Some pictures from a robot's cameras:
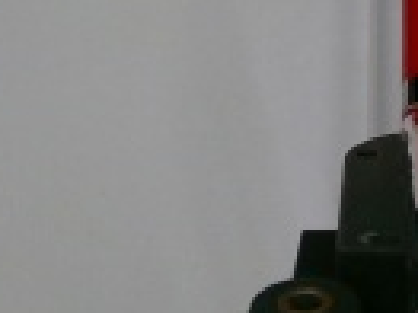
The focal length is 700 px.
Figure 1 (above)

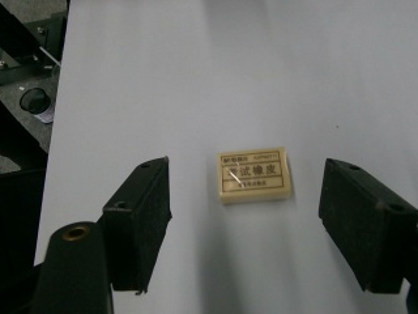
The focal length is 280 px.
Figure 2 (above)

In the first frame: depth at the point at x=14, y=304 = 20.7 cm
